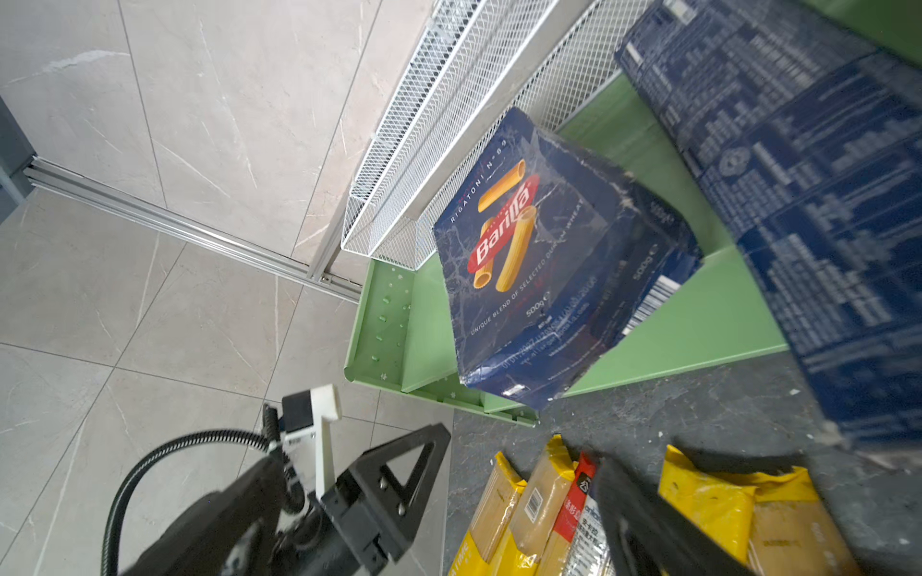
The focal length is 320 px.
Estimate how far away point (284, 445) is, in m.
0.270
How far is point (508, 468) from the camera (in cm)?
58.4
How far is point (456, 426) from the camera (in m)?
0.788
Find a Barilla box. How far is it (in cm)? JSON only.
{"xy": [568, 253], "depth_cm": 17.7}
